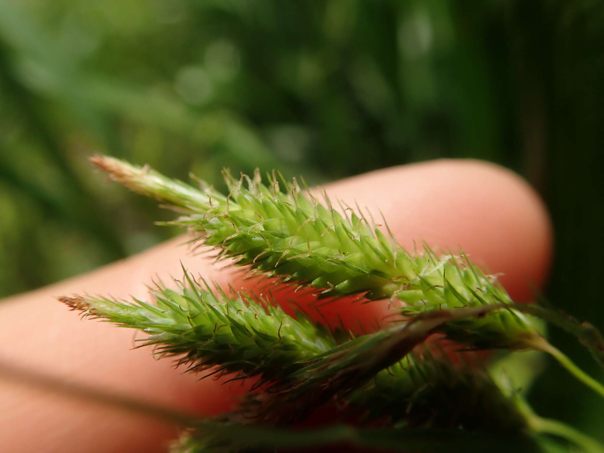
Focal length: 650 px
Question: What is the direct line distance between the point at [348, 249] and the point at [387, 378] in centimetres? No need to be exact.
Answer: 1 centimetre

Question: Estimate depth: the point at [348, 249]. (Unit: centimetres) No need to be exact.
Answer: 4 centimetres

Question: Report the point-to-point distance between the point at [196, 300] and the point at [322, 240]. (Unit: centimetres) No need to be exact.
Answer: 1 centimetre

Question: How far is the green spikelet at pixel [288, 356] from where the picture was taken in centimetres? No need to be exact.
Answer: 4 centimetres

